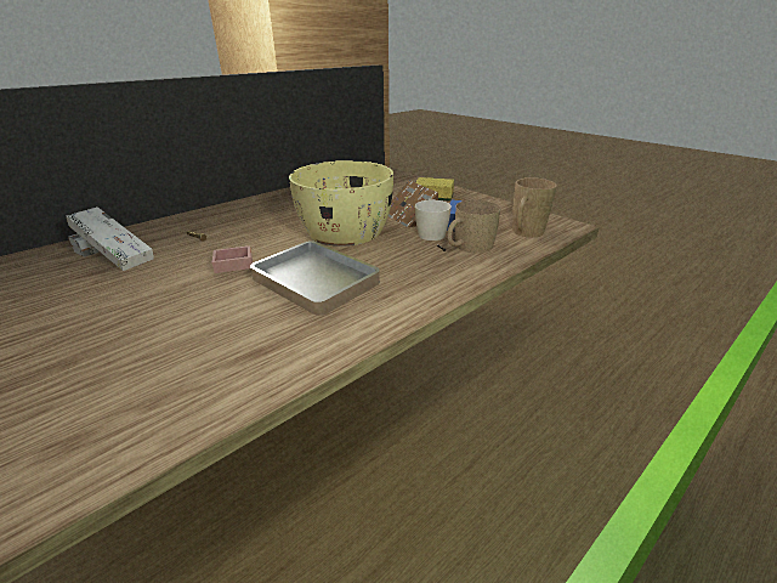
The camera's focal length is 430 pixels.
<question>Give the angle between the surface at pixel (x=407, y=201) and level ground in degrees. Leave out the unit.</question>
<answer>40</answer>
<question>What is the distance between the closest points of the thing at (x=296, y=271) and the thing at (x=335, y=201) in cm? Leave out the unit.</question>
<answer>2.9</answer>
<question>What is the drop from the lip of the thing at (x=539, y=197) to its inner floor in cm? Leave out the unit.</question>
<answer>10.6</answer>
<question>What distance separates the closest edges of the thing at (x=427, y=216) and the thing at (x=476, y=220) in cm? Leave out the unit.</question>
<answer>1.9</answer>
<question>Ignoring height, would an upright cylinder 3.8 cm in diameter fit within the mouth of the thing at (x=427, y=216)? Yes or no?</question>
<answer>yes</answer>
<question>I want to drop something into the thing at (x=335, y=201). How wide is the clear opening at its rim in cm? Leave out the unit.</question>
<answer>21.3</answer>
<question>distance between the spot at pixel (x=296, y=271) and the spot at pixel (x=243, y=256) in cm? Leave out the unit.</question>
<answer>13.9</answer>
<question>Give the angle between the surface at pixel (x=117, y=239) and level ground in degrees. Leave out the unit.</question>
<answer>15</answer>
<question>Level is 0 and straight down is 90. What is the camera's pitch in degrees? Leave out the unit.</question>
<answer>31</answer>
